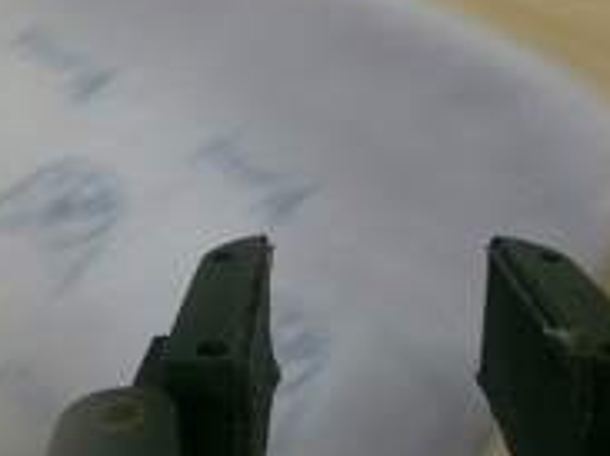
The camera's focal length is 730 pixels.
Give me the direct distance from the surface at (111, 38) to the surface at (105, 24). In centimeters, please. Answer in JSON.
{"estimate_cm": 0.5}
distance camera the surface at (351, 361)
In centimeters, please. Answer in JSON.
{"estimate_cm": 14.5}
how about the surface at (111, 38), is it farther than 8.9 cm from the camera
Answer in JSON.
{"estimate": true}
